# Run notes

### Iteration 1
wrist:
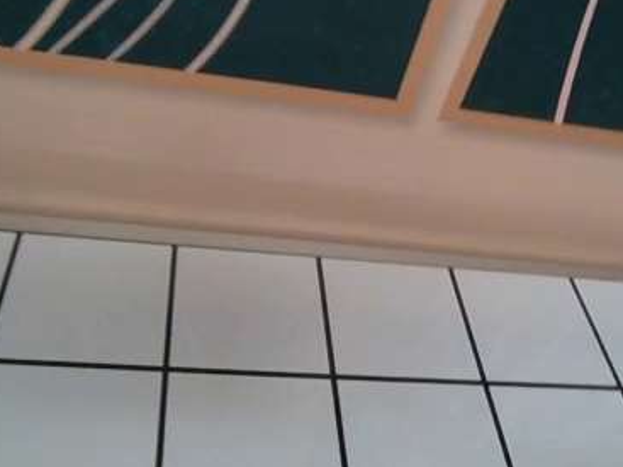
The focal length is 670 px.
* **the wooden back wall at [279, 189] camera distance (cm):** 47.6
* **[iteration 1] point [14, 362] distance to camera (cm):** 36.9

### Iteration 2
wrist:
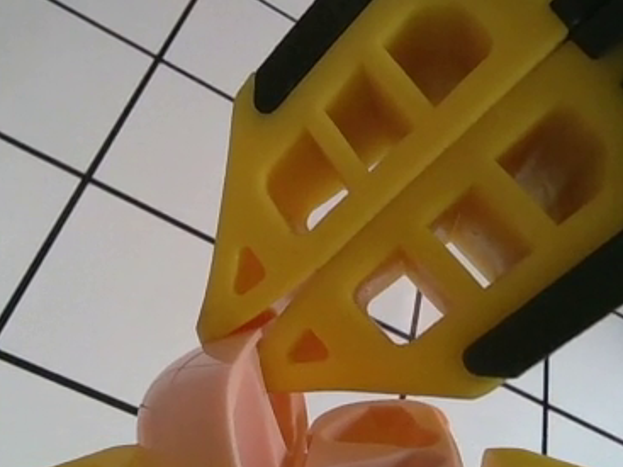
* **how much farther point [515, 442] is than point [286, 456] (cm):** 30.0

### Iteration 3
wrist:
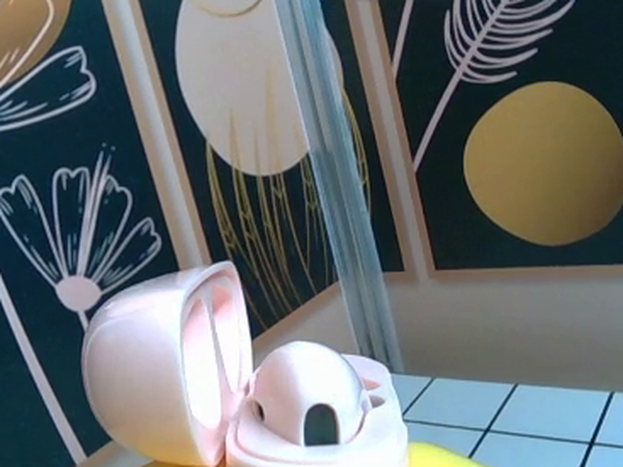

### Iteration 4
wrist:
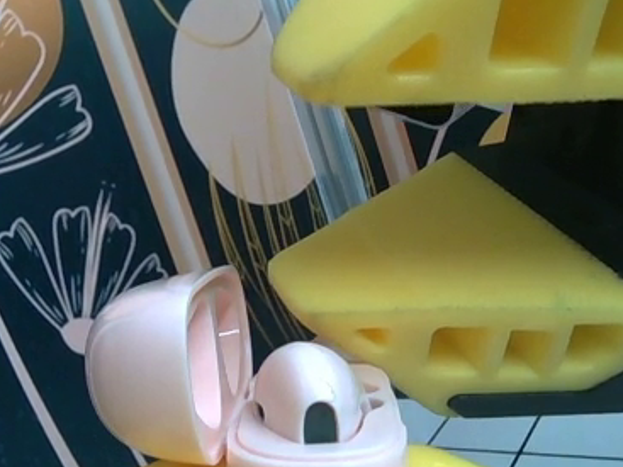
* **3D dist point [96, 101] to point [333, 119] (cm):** 31.1
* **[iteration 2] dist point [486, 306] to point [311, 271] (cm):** 2.3
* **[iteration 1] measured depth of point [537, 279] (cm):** 50.7
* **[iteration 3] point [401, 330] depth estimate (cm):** 90.0
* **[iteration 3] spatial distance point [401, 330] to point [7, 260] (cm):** 53.1
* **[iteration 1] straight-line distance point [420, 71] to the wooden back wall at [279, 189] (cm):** 12.8
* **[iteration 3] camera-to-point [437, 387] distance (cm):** 77.2
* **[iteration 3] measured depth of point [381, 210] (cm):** 85.8
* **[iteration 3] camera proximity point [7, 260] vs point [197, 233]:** point [7, 260]
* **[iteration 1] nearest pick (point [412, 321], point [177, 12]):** point [177, 12]
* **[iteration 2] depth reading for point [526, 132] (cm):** 7.6
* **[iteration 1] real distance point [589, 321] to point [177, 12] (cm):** 35.3
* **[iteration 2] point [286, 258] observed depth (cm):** 8.8
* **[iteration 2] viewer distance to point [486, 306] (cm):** 7.8
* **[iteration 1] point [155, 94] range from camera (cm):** 41.5
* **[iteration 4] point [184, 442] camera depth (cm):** 7.2
